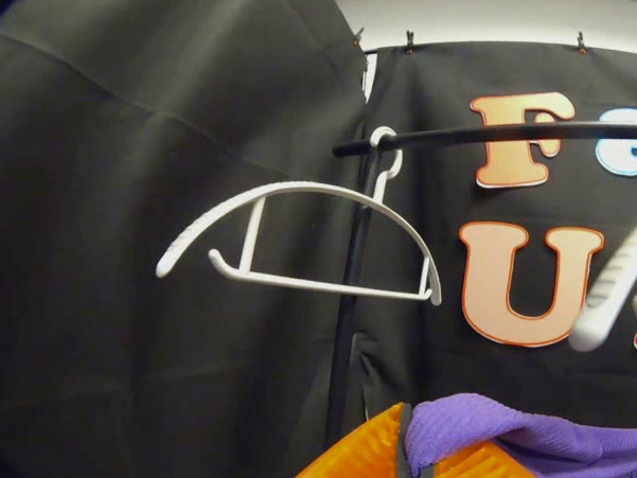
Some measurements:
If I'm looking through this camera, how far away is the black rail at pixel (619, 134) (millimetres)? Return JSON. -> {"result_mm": 176}
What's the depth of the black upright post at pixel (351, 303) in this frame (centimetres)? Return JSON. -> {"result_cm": 30.8}
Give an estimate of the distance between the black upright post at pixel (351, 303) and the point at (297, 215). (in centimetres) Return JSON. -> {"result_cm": 35.9}
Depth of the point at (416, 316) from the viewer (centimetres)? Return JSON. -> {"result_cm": 78.9}
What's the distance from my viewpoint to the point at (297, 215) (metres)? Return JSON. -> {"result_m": 0.640}
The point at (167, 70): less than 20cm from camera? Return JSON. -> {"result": false}
